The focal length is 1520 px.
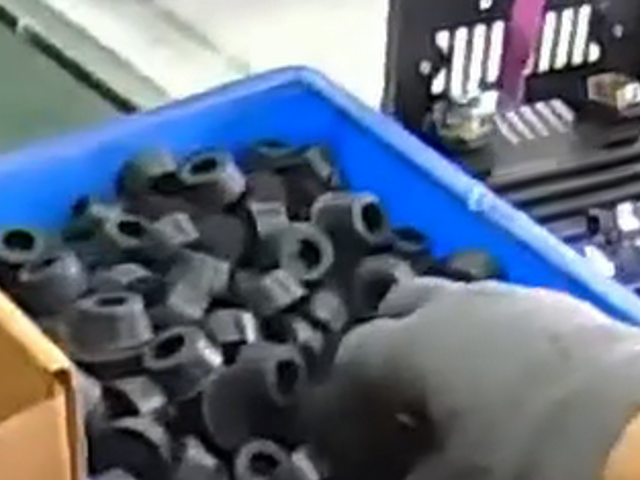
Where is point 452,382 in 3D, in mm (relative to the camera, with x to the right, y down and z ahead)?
(37, 40, 428)

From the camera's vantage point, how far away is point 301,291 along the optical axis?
0.533 meters

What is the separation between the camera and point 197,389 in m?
0.487

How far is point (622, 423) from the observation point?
1.282ft

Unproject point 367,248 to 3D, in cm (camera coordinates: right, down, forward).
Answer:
(1.7, 0.3, 56.1)

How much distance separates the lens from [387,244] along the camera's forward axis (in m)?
0.565

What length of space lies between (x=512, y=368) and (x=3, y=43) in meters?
0.522

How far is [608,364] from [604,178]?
1.200 ft

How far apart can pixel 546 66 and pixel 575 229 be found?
138 mm

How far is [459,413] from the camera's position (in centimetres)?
42.3

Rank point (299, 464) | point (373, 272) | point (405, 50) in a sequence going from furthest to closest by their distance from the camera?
point (405, 50) → point (373, 272) → point (299, 464)

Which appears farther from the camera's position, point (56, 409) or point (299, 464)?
point (299, 464)

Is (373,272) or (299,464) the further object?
(373,272)

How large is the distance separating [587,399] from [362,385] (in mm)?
94

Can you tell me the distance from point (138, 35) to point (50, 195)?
1.005 feet

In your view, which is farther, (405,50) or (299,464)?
(405,50)

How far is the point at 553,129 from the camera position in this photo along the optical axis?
76.3 centimetres

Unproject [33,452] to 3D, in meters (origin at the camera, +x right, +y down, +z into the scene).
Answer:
(-0.071, 0.053, 0.394)

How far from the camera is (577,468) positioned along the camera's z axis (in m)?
0.395

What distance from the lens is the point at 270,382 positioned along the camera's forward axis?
498 mm

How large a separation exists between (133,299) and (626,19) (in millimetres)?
371

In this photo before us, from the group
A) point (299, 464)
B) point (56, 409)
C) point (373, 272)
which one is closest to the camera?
point (56, 409)

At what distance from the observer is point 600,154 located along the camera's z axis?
760 mm
